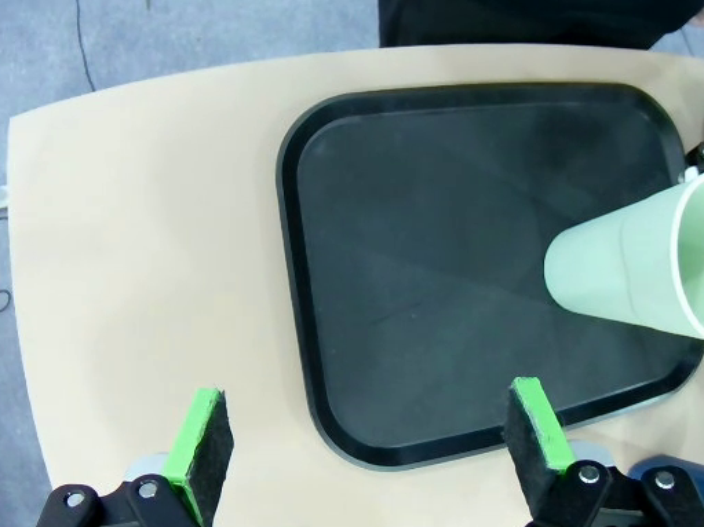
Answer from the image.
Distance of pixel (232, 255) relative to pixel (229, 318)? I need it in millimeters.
44 millimeters
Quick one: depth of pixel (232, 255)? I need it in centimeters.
33.9 centimeters
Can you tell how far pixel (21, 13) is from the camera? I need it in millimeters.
1169 millimeters
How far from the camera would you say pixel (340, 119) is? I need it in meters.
0.346 meters
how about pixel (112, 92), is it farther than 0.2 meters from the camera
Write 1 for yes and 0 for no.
1
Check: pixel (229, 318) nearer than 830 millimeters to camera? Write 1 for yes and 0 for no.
1
